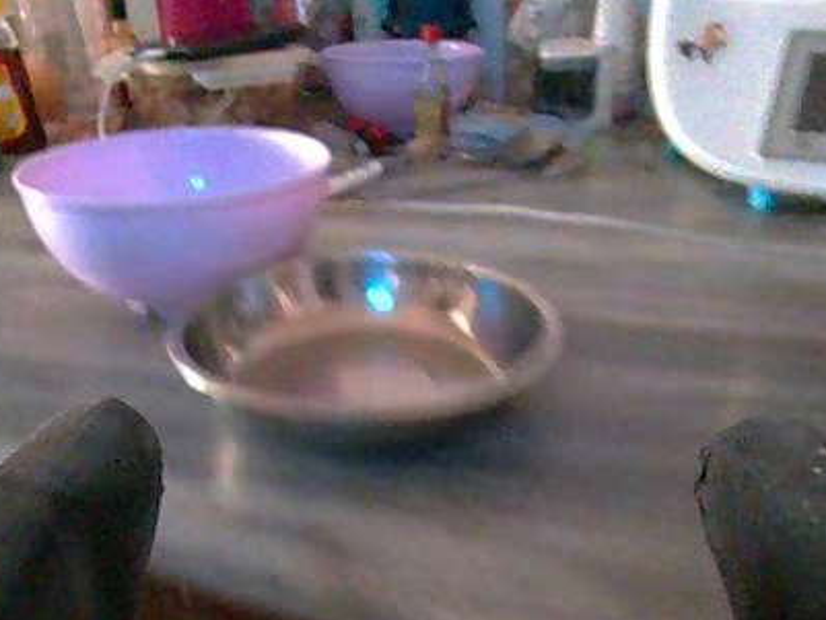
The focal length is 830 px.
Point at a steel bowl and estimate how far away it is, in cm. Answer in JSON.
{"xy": [375, 347], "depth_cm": 33.2}
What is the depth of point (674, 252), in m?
0.481
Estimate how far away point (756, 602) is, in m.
0.085
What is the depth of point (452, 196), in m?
0.582
